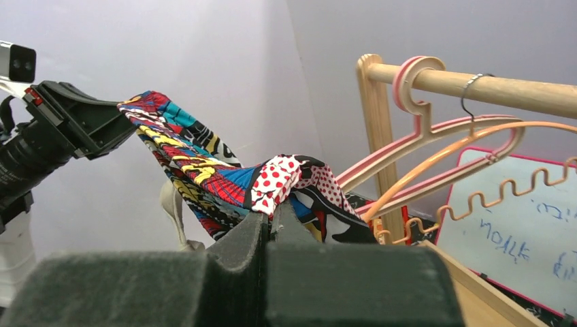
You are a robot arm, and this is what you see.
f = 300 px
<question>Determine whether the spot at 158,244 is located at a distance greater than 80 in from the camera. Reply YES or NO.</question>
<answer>NO</answer>
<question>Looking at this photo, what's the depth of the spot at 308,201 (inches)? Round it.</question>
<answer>about 6 in</answer>
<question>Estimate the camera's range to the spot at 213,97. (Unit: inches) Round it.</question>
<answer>about 34 in</answer>
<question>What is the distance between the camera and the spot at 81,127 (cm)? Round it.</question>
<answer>about 35 cm</answer>
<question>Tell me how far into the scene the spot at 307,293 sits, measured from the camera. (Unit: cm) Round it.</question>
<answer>about 3 cm</answer>
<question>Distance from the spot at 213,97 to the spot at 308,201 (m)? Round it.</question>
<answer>about 0.77 m</answer>
